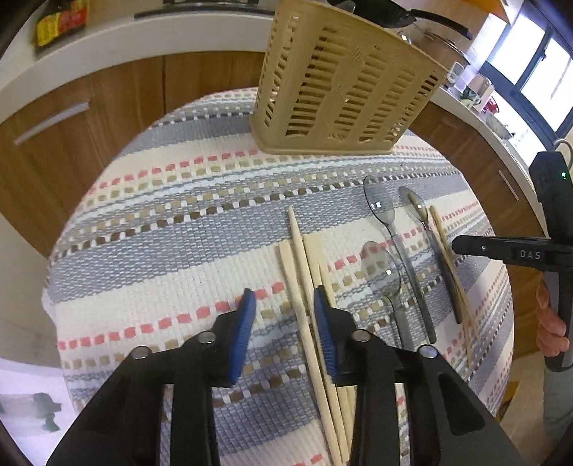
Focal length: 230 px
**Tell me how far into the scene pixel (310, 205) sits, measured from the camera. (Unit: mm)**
188 millimetres

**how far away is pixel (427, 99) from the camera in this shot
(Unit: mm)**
189 millimetres

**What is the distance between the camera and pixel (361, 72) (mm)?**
142 millimetres

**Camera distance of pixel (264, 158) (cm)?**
20.2 centimetres

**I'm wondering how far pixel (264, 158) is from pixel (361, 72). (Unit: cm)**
11.8 centimetres

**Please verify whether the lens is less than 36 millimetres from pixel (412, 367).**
Nope

